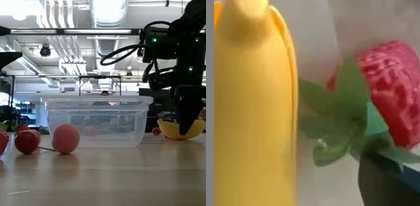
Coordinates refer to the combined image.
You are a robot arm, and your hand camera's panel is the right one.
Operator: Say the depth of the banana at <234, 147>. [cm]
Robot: 8.5
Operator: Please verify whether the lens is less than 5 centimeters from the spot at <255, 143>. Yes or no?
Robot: no
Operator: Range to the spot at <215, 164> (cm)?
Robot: 8.5
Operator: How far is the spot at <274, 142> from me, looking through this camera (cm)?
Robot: 8.8
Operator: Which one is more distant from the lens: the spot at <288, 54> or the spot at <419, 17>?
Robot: spot at <419, 17>
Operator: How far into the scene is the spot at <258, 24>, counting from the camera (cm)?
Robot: 7.7
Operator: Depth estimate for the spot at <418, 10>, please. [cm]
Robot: 12.9
